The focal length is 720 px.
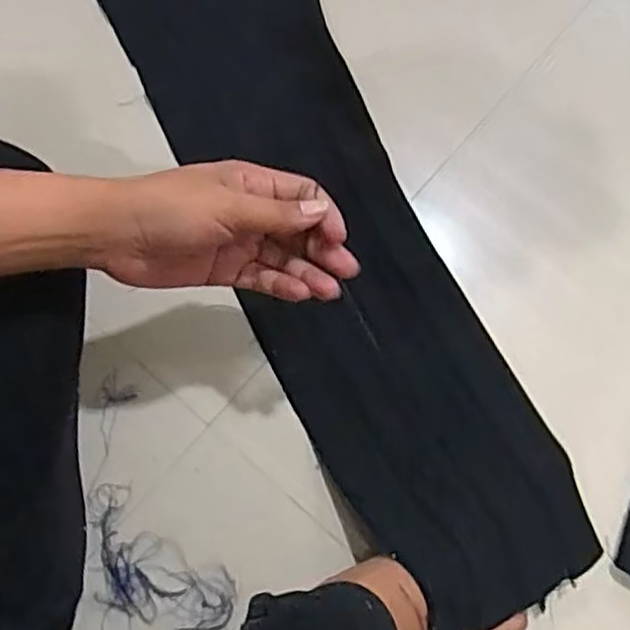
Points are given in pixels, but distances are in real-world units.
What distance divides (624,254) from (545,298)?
0.088 m

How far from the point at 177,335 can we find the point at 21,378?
0.477 feet

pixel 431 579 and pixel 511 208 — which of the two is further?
pixel 511 208

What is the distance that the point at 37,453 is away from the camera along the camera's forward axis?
0.487 metres

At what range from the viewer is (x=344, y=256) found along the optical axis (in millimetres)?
464

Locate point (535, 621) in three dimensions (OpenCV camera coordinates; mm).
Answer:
(167, 233, 557)

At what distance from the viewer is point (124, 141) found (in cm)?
66.1

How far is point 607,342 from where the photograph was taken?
23.94 inches

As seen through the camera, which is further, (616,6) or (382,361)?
(616,6)

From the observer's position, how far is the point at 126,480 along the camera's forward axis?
1.844 feet

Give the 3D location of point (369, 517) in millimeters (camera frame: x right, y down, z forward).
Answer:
(42, 155, 558)

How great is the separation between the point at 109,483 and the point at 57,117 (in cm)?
33.0

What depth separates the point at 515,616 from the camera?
536mm

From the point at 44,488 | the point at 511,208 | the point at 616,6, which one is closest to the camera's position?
the point at 44,488

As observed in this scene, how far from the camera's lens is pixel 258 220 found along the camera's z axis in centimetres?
43.7

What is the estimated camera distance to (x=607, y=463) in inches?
22.74

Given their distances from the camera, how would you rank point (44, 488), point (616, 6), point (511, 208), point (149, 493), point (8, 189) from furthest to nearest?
point (616, 6) → point (511, 208) → point (149, 493) → point (44, 488) → point (8, 189)

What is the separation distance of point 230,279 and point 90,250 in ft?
0.308

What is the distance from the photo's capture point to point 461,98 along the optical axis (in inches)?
26.99

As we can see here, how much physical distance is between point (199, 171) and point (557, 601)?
1.370 feet

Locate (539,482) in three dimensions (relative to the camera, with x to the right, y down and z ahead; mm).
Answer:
(172, 128, 560)

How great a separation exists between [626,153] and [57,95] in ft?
1.712

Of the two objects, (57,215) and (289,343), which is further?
(289,343)
